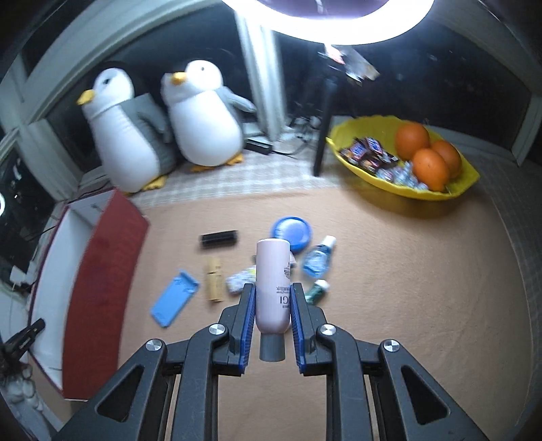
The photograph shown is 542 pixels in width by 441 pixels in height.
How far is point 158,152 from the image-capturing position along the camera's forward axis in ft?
1.126

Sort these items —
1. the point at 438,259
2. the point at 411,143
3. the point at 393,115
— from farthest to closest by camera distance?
the point at 393,115 > the point at 411,143 > the point at 438,259

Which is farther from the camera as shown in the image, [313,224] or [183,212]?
[183,212]

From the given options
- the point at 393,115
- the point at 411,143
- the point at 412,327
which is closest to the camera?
the point at 412,327

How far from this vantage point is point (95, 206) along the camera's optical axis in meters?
0.275

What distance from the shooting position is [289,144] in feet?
1.274

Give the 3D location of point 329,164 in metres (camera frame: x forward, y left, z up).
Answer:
(0.345, -0.101, 0.125)

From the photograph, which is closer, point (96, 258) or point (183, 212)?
point (96, 258)

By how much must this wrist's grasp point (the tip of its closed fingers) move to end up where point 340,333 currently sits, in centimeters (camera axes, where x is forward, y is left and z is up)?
(-5.6, -2.6, -0.2)

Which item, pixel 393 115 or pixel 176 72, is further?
pixel 393 115

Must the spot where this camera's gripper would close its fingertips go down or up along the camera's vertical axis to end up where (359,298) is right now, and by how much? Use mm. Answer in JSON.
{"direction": "down", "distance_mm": 37}

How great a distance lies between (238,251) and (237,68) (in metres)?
0.350

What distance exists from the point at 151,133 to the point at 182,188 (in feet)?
0.432

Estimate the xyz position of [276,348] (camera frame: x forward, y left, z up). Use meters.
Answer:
(0.105, -0.003, -0.063)

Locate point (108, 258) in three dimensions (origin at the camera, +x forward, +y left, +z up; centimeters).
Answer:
(22.4, 22.6, -3.1)

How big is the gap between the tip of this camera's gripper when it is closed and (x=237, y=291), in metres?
0.122

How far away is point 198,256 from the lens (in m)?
0.281

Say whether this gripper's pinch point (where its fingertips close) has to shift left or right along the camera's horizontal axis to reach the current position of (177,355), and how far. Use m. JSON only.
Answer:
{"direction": "left", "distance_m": 0.037}

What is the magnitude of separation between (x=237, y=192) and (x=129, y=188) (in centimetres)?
25.1

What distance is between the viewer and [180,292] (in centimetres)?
25.2

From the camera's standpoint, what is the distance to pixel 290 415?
0.163 m

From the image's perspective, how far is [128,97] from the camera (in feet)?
0.818

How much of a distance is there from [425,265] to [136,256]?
432 millimetres

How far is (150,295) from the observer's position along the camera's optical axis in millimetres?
257

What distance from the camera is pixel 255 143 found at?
391 millimetres

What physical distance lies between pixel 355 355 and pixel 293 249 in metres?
0.197

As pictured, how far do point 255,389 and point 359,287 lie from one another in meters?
0.169
